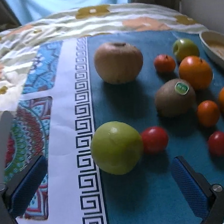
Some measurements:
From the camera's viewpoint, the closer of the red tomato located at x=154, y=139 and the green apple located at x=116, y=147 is the green apple.
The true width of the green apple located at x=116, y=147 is 5 cm.
